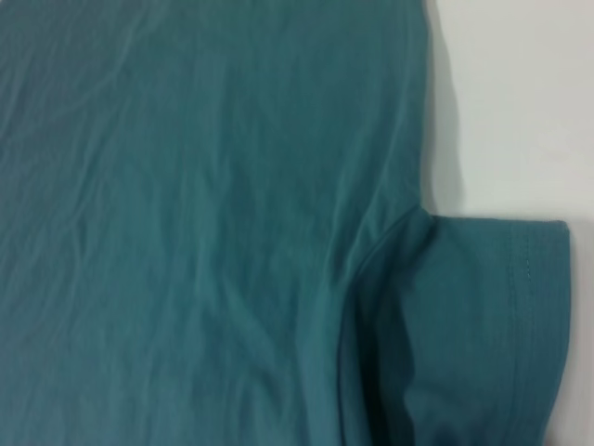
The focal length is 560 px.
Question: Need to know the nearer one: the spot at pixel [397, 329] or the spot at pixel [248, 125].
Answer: The spot at pixel [397, 329]

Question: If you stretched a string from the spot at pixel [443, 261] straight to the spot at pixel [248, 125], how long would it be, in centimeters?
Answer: 15.3 cm

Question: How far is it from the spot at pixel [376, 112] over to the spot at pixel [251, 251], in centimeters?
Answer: 9.5 cm

